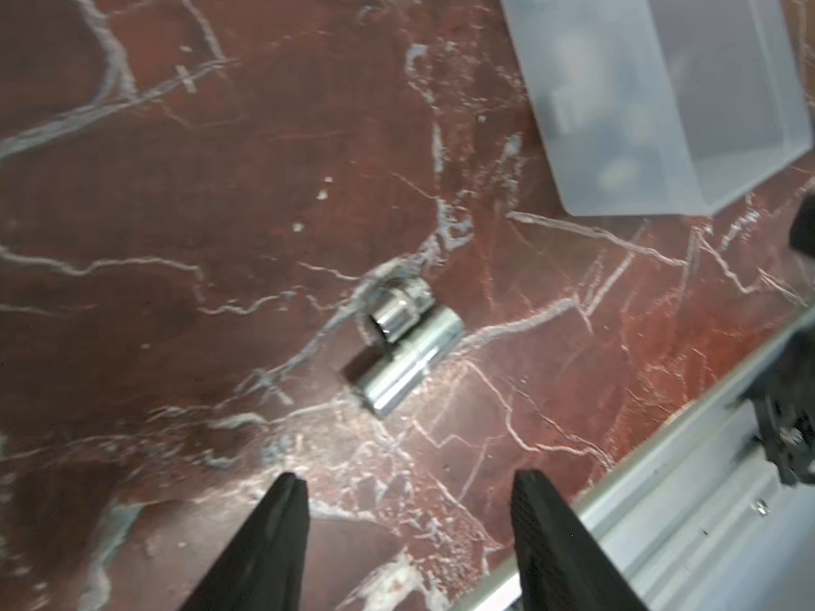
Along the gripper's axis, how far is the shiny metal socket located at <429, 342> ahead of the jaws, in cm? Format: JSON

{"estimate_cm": 7.6}

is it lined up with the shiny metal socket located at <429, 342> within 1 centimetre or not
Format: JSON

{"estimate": false}

